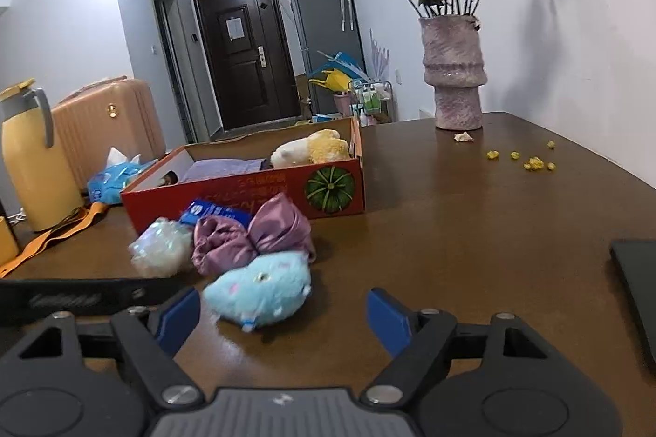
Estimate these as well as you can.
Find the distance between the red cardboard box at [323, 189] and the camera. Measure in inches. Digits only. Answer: 15.6
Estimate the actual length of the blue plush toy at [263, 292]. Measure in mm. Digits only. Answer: 82
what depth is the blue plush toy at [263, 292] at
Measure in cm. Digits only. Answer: 25.6
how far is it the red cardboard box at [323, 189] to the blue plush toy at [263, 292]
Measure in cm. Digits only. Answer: 17.6
